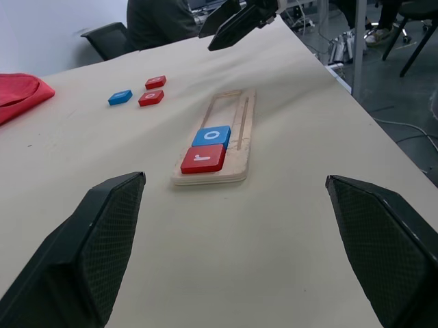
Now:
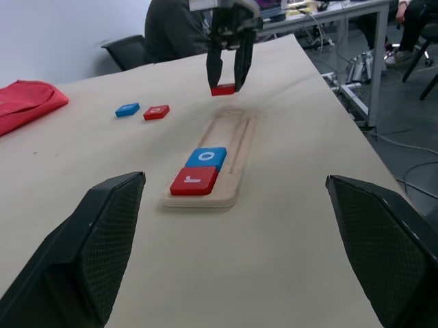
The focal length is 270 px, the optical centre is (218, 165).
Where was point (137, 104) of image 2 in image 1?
[129, 91]
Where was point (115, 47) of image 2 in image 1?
[95, 36]
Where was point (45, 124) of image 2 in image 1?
[34, 117]
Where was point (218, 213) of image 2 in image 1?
[231, 187]
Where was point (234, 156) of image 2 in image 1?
[239, 133]
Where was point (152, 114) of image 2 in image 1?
[147, 100]
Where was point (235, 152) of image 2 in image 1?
[239, 130]
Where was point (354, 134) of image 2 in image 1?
[352, 106]
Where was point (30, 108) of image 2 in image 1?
[16, 101]
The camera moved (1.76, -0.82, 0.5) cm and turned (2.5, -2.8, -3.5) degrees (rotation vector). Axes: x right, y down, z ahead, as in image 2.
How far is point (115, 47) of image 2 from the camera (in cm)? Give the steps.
Match in image 1: (95, 36)
Lens distortion: small
Without the rotation = (95, 36) rotated by (-2.5, 2.8, 3.5) degrees = (120, 46)
Parallax in x = 120 - 115 = 5 px, too small to triangulate
Depth by eye ≈ 97.6 cm
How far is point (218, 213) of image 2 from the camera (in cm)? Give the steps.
Match in image 1: (231, 187)
Lens distortion: small
Without the rotation = (231, 187) rotated by (-2.5, 2.8, 3.5) degrees = (243, 200)
Parallax in x = 243 - 218 = 25 px
Pixels from centre = 243 - 218 = 25 px
Depth = (focal length · move right - pixels from centre · move ahead) / parallax = (270 · 1.76 - 25 · 0.5) / 25 = (475.2 - 12.5) / 25 = 462.7 / 25 = 18.5 cm
